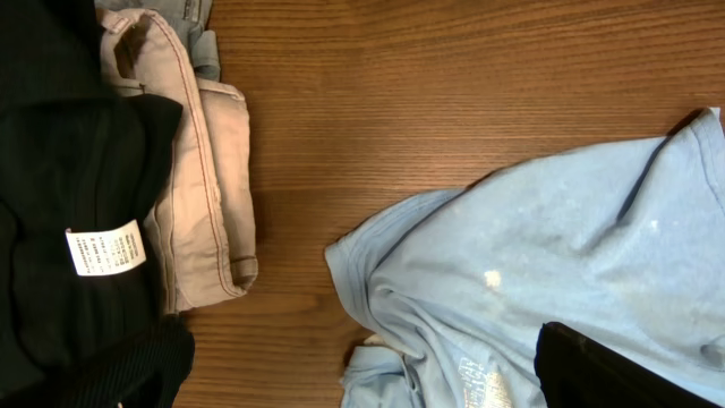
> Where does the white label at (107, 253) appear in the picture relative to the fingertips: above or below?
above
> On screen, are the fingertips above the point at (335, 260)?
no
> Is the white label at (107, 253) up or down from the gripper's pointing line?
down
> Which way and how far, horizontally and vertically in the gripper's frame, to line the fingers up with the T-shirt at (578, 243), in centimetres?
right by 17 centimetres; down by 9 centimetres
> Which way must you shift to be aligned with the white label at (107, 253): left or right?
left
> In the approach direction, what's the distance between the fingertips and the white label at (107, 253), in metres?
0.09 metres
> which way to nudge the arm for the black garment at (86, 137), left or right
left
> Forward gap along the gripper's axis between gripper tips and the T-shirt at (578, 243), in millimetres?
181 millimetres
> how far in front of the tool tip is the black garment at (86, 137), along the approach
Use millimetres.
108 millimetres
